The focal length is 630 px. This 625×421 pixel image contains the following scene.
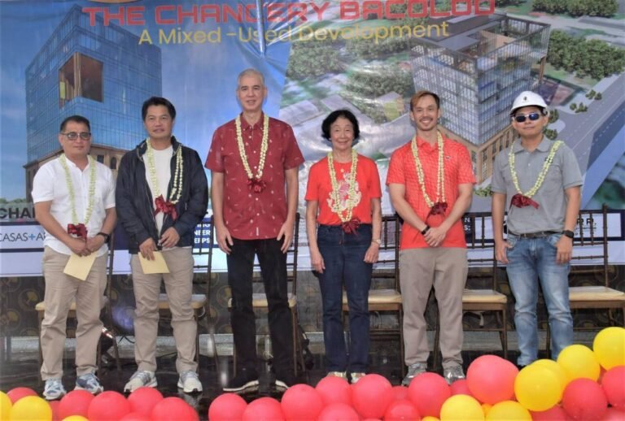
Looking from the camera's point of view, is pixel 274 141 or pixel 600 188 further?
pixel 600 188

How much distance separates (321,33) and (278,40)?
0.97ft

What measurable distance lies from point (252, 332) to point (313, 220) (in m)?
0.70

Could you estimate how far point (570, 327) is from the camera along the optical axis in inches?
132

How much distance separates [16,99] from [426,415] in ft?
11.9

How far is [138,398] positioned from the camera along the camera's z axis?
2.28 m

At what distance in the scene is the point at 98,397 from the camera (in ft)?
7.31

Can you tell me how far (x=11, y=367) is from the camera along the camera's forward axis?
422cm

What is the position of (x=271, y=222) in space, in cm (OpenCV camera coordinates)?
(-22, 6, 341)

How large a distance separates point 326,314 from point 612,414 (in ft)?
5.60

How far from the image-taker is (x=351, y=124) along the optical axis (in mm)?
3523

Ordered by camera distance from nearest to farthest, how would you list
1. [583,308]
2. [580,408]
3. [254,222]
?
[580,408] < [254,222] < [583,308]

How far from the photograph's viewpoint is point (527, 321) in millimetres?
3408

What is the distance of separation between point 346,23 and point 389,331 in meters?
2.09

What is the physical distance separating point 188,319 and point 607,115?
3.00 metres

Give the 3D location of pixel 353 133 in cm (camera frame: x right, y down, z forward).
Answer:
(23, -43, 354)

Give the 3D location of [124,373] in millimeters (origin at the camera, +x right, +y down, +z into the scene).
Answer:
(-1202, 1041, 4043)

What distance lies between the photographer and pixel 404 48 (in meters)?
4.29

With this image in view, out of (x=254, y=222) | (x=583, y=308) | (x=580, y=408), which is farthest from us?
(x=583, y=308)

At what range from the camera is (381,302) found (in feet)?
12.8

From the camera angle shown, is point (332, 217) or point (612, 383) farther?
point (332, 217)

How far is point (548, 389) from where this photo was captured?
1.98 m

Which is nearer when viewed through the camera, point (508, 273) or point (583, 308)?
point (508, 273)
